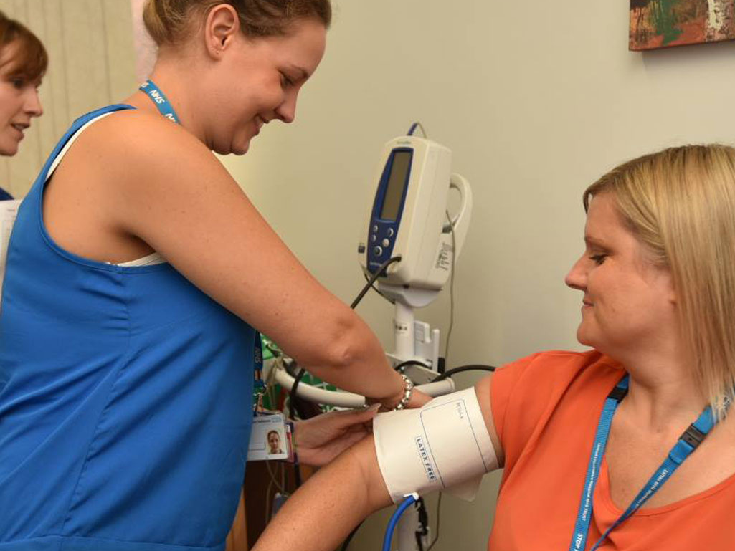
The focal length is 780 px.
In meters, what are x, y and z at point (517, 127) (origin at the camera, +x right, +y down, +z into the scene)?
(0.34, -0.34, 1.73)

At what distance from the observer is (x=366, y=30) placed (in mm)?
2160

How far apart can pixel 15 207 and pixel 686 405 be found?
105cm

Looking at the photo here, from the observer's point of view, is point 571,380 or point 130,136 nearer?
point 130,136

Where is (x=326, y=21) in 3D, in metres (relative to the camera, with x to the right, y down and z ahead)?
(-0.06, -0.35, 1.07)

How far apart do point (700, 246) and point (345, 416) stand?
0.61 m

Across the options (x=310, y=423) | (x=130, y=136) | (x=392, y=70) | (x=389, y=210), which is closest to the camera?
(x=130, y=136)

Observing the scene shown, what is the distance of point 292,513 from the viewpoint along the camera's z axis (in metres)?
1.11

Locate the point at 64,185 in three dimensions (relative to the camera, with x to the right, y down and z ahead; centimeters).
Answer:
(-35, -11, 92)

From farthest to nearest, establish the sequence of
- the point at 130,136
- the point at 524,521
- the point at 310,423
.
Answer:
the point at 310,423
the point at 524,521
the point at 130,136

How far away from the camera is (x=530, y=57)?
66.0 inches

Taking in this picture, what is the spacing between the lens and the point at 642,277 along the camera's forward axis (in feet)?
3.25

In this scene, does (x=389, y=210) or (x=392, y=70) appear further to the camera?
(x=392, y=70)

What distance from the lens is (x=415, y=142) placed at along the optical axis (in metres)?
1.47

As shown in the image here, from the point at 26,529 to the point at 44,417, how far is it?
0.13 metres

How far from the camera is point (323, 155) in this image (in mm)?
2391

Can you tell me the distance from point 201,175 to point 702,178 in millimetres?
611

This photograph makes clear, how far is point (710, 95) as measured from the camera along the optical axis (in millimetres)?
1351

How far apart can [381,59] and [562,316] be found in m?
0.91

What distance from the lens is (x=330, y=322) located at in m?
0.96

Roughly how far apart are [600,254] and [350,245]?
132 cm

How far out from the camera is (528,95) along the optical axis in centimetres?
170

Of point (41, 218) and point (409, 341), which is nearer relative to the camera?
point (41, 218)
